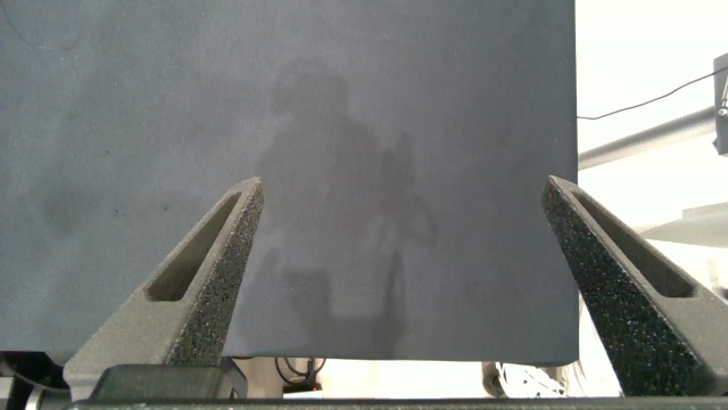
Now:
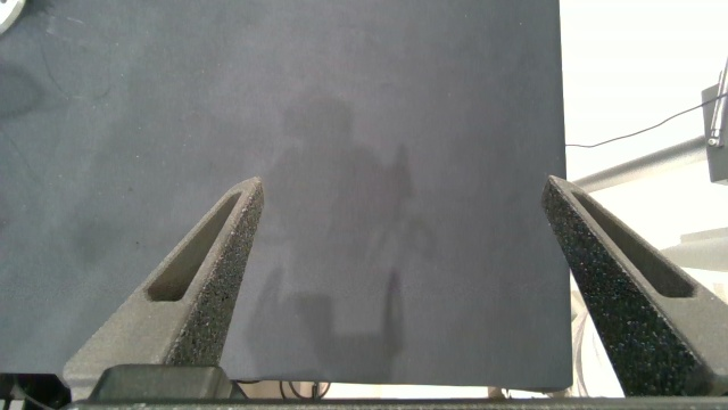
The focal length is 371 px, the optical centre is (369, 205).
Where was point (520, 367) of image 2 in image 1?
[524, 342]
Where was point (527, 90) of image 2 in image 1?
[539, 51]
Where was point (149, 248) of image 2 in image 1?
[130, 217]
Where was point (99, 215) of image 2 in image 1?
[73, 180]
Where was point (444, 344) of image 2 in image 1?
[446, 319]
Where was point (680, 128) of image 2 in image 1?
[690, 97]
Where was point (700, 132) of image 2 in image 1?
[710, 103]
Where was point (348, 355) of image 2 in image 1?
[346, 330]
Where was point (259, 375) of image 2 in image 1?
[253, 351]
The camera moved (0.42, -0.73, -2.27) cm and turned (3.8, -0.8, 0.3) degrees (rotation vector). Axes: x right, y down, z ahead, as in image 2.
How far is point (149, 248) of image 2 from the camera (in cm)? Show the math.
Match in image 1: (130, 217)
Lens distortion: small
Without the rotation = (130, 217) rotated by (-3.8, 0.8, -0.3) degrees = (136, 243)
Parallax in x = 136 − 149 = -13 px
Pixels from centre = 136 − 369 = -233 px
Depth = (focal length × move right − pixels from centre × move ahead) ÷ parallax = (371 × 0.42 − (-233) × (-2.27)) ÷ (-13) = (155.82 − 528.91) ÷ (-13) = -373.09 ÷ (-13) = 28.7 cm
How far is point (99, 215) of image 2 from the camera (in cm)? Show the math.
Match in image 1: (73, 180)
Lens distortion: small
Without the rotation = (73, 180) rotated by (-3.8, 0.8, -0.3) degrees = (82, 206)
Parallax in x = 82 − 99 = -17 px
Pixels from centre = 82 − 369 = -287 px
Depth = (focal length × move right − pixels from centre × move ahead) ÷ parallax = (371 × 0.42 − (-287) × (-2.27)) ÷ (-17) = (155.82 − 651.49) ÷ (-17) = -495.67 ÷ (-17) = 29.2 cm
